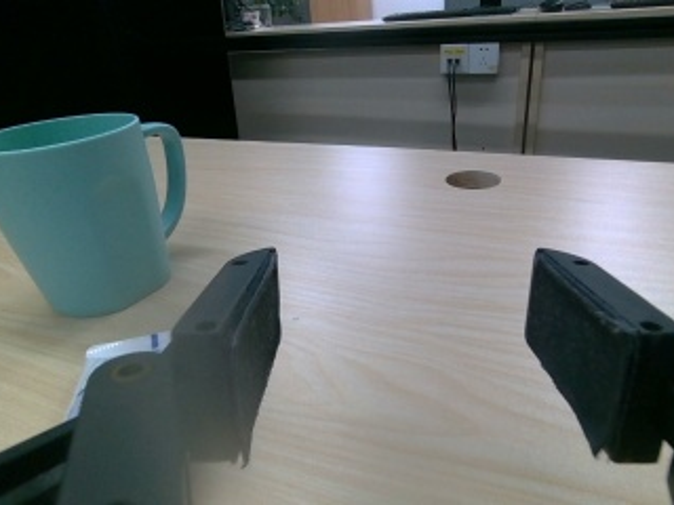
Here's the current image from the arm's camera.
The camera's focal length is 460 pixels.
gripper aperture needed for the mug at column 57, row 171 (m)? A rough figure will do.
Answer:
0.11
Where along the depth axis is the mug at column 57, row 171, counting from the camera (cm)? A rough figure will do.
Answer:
22
